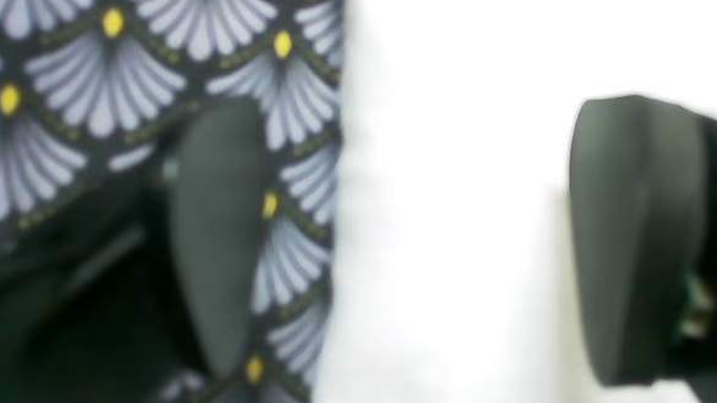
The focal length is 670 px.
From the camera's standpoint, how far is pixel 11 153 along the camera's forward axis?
154mm

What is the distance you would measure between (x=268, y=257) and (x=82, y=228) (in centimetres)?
8.8

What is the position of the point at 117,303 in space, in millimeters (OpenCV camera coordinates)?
(-28, 12, 82)

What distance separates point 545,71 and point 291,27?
6.4 centimetres

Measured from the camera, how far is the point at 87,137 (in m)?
0.158

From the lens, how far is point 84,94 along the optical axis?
6.20 inches

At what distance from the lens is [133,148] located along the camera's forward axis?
160 millimetres

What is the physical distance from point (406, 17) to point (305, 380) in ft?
0.299

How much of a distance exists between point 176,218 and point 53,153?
8.6cm

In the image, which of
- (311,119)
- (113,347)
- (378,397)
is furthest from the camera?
(311,119)

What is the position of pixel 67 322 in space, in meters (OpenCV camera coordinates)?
(-0.031, 0.013, 0.075)

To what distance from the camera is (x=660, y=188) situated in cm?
7.8

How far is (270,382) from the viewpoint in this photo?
16.9 centimetres

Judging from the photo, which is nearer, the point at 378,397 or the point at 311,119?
the point at 378,397

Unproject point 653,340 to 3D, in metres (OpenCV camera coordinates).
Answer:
(0.038, 0.018, 0.083)

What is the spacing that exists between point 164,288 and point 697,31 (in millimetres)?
135

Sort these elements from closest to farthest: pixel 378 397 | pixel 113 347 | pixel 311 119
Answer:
pixel 113 347, pixel 378 397, pixel 311 119

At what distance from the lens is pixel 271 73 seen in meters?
0.166

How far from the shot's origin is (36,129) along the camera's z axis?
0.155 m

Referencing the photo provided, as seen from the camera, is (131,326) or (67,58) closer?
(131,326)

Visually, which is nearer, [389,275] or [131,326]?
[131,326]

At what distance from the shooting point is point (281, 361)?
16.9 cm

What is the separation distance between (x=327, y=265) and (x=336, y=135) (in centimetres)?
3.3
